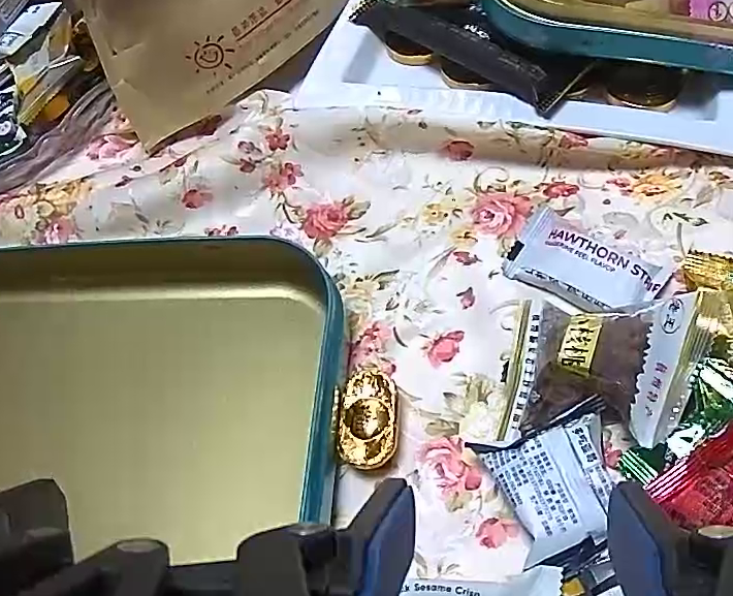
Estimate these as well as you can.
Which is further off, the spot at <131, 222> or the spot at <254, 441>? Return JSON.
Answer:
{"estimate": "spot at <131, 222>"}
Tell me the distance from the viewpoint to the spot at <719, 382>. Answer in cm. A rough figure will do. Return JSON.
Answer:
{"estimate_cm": 26}
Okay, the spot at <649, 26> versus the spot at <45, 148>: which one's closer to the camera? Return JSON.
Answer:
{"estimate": "spot at <649, 26>"}
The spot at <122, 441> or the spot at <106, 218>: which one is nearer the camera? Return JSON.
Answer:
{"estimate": "spot at <122, 441>"}
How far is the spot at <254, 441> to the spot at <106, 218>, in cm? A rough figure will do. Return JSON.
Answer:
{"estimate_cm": 14}
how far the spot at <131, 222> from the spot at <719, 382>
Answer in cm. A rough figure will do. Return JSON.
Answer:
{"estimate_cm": 27}
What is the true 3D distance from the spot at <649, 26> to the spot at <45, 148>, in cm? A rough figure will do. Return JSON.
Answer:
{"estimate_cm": 31}
